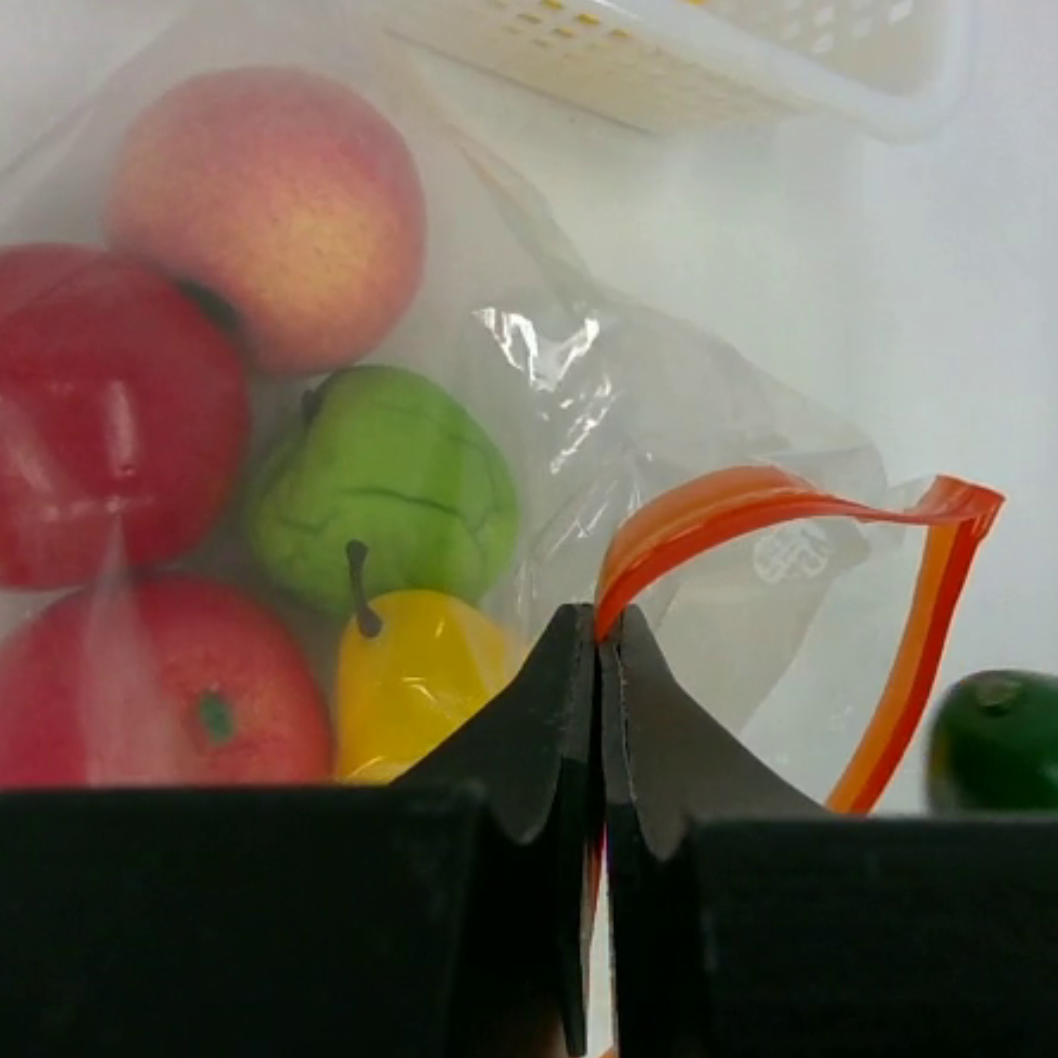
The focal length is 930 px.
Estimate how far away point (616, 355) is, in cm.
32.6
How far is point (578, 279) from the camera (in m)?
0.320
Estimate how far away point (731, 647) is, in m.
0.344
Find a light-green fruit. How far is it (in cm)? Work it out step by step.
Position in the image: (386, 467)
Edges: (287, 432), (491, 585)
Apparent span = √((491 − 287)² + (585 − 432)²) = 255 px
Real span ≈ 6.3 cm
Distance from the camera = focal length × real span ÷ apparent span = 930 × 6.3 ÷ 255 = 23.0 cm
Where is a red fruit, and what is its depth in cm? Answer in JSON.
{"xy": [160, 681], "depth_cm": 19.4}
